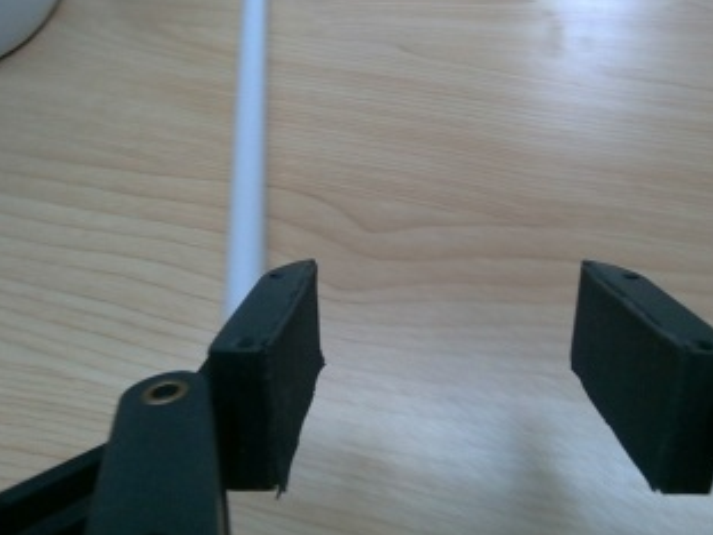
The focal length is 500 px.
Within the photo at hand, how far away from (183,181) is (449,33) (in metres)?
0.141

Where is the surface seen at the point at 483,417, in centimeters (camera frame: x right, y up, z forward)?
(3.5, -4.1, 13.3)

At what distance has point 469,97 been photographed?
0.206 meters

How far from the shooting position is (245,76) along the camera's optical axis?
23.1 centimetres

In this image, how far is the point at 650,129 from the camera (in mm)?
183

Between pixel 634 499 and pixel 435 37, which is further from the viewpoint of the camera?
pixel 435 37

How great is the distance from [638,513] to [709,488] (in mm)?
56

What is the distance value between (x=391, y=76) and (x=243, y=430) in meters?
0.187

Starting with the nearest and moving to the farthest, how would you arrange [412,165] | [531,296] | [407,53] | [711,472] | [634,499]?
[711,472] → [634,499] → [531,296] → [412,165] → [407,53]

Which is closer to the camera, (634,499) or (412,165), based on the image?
(634,499)

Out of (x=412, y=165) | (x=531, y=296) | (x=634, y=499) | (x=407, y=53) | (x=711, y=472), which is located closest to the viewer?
(x=711, y=472)

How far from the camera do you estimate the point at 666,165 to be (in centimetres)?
17.2

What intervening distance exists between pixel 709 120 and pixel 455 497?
0.565 feet

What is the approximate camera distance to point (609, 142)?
7.15 inches

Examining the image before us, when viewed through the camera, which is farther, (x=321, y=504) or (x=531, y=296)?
(x=531, y=296)

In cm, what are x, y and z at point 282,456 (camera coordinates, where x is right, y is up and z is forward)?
(-1.1, -2.8, 7.6)

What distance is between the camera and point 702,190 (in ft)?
0.537

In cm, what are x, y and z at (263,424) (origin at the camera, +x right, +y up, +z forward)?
(-1.3, -2.2, 7.2)

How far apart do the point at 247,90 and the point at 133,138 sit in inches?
2.06

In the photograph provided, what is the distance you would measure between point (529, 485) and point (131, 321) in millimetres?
129

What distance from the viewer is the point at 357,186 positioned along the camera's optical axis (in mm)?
187

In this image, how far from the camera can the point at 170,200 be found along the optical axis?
196mm

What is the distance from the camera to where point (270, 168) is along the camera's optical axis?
0.652ft
